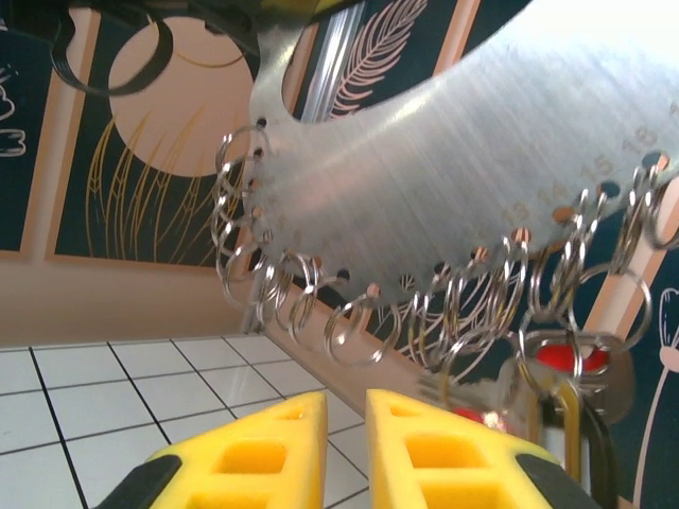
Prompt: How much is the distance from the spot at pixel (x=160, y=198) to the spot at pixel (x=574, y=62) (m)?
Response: 0.72

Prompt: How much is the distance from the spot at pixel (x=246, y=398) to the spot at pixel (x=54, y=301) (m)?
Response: 0.34

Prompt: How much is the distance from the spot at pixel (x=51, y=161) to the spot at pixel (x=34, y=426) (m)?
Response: 0.36

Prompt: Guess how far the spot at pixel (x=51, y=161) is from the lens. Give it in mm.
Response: 592

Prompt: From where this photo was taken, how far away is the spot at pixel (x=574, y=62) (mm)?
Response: 90

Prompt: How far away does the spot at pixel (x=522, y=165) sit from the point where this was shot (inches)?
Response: 4

